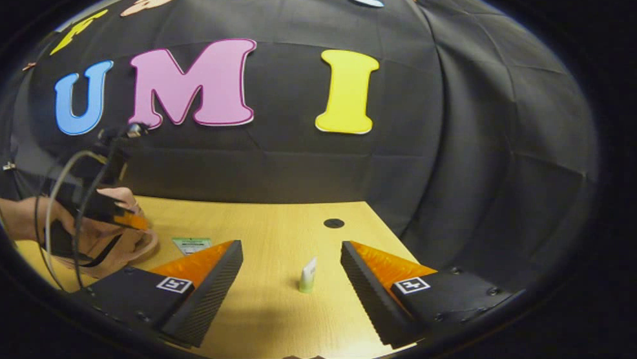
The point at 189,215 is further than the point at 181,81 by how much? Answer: 14.8cm
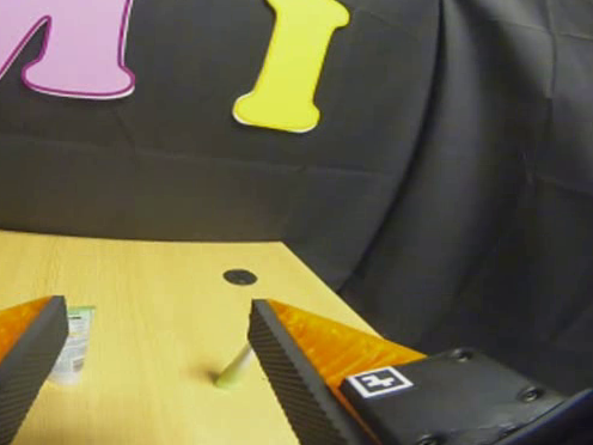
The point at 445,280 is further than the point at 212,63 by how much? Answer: 35.1cm
